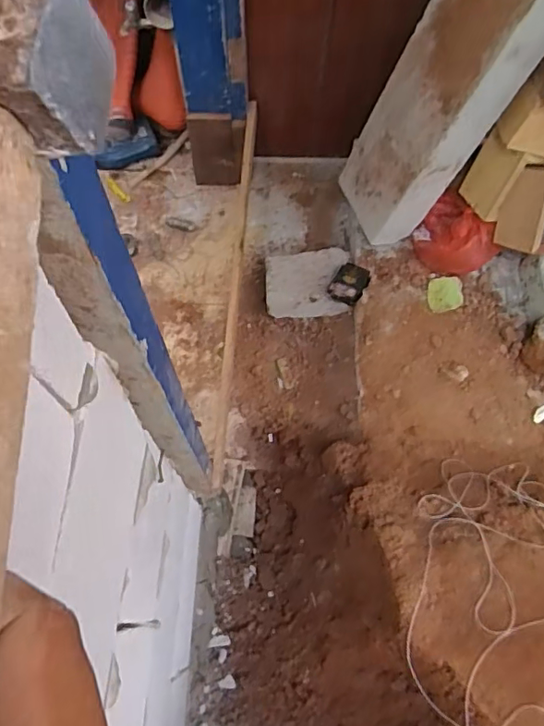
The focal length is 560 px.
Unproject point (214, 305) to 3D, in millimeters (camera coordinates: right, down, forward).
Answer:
(-139, -138, 1353)

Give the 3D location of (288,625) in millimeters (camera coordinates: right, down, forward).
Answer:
(32, 500, 1057)

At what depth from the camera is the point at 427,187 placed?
3.753ft

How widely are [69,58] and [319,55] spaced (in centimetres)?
137.1

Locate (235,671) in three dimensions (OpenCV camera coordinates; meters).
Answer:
(-0.069, 0.577, 1.037)

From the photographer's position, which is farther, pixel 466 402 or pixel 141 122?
pixel 141 122

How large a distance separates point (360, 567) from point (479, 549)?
0.649ft

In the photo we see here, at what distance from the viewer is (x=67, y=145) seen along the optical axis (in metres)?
0.112

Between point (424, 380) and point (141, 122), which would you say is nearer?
point (424, 380)

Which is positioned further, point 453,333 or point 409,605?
point 453,333

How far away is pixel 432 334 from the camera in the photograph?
1207 millimetres

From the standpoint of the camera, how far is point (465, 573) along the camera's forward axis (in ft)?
2.761

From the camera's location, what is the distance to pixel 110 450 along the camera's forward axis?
1.460 feet

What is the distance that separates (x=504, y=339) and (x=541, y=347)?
2.95 inches

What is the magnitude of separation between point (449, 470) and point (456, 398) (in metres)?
0.156

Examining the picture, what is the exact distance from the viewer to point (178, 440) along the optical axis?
0.663 meters

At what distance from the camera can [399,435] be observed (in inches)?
44.43

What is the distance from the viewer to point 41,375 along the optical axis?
31.5 cm

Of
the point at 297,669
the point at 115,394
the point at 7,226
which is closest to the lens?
the point at 7,226

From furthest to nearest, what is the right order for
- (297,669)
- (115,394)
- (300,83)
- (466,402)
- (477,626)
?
1. (300,83)
2. (466,402)
3. (297,669)
4. (477,626)
5. (115,394)

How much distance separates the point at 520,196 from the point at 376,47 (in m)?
0.489

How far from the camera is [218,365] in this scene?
129.1 cm

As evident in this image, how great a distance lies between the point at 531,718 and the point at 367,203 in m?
0.986
